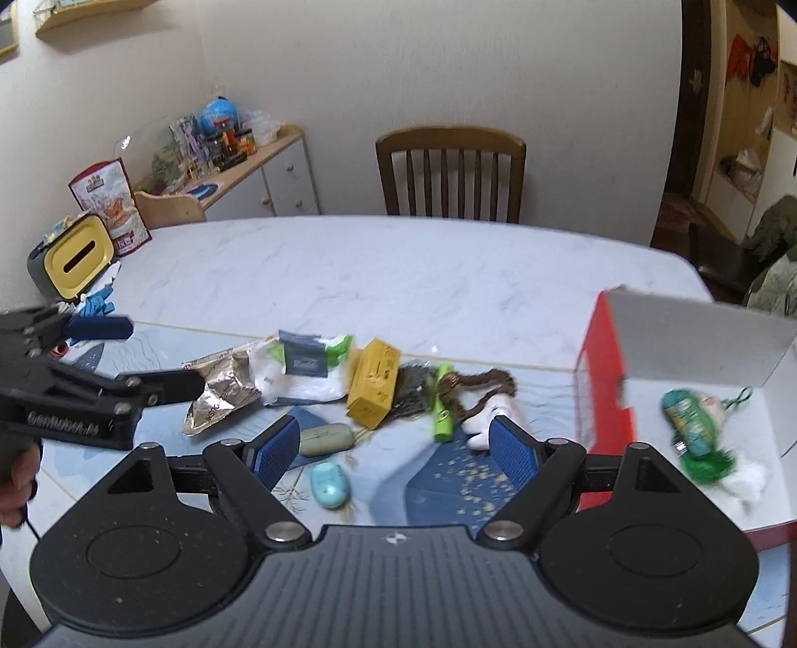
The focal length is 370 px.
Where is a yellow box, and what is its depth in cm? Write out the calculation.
Pixel: (376, 384)
Edge pixels: (364, 428), (381, 339)
Apparent size = √((381 − 364)² + (428 − 339)²) = 91 px
True size ≈ 8.6 cm
Distance from the camera = focal length × true size ÷ apparent size = 370 × 8.6 ÷ 91 = 35.0 cm
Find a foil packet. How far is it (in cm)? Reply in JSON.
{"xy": [219, 394], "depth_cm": 34.9}
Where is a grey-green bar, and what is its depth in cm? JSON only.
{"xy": [327, 439], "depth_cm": 31.8}
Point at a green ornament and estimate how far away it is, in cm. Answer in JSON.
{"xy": [693, 419], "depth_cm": 25.4}
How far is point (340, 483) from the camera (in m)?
0.283
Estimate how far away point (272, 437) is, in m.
0.104
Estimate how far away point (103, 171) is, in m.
0.569
